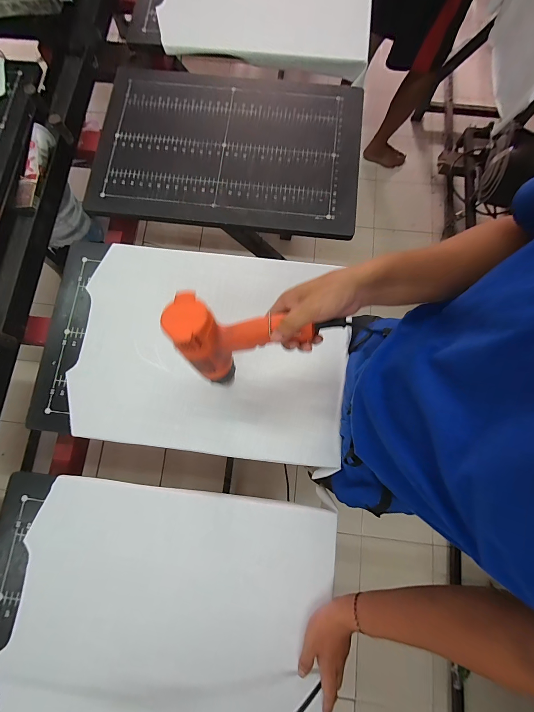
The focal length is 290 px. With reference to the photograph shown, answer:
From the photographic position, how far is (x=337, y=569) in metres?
1.144

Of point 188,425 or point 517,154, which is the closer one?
point 188,425

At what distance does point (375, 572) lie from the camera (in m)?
1.260

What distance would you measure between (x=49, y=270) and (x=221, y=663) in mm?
1882

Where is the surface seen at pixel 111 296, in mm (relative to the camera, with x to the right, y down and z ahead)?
(-327, -118, 607)

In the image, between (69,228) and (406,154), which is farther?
(406,154)

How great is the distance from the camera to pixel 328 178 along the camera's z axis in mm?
730

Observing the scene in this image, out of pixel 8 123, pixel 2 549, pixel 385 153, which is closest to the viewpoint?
pixel 2 549

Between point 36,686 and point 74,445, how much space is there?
38.6 centimetres

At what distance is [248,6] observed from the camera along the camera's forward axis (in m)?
1.173

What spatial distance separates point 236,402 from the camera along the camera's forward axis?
21.87 inches

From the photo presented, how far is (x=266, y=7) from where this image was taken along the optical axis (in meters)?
1.169

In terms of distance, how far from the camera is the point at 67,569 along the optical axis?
0.460 metres

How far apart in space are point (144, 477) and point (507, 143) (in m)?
2.067

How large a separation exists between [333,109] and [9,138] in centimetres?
77.1

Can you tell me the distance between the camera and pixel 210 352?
380 millimetres

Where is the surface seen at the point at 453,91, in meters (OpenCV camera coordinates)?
(1.078, -1.520, 1.900)

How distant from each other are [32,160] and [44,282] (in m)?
1.170

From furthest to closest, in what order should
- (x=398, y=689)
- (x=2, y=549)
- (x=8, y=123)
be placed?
(x=398, y=689) > (x=8, y=123) > (x=2, y=549)

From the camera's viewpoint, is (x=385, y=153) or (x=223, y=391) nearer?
(x=223, y=391)

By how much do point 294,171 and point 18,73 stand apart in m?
0.750

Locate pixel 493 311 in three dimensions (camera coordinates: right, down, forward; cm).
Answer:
(19.9, -3.6, 27.3)

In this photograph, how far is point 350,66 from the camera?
81.2 centimetres
